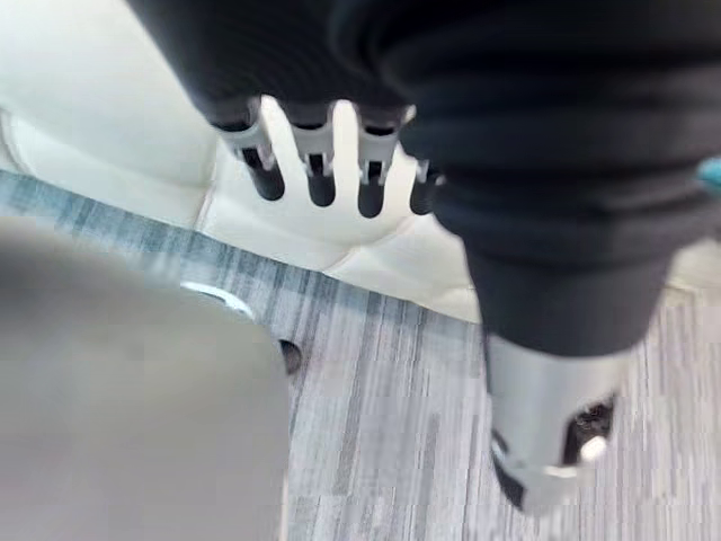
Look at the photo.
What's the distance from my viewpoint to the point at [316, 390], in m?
0.651
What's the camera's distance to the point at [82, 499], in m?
0.091
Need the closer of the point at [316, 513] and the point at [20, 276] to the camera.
point at [20, 276]
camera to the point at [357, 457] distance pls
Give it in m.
0.669
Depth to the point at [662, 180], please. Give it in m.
0.045
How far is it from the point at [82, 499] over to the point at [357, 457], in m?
0.647
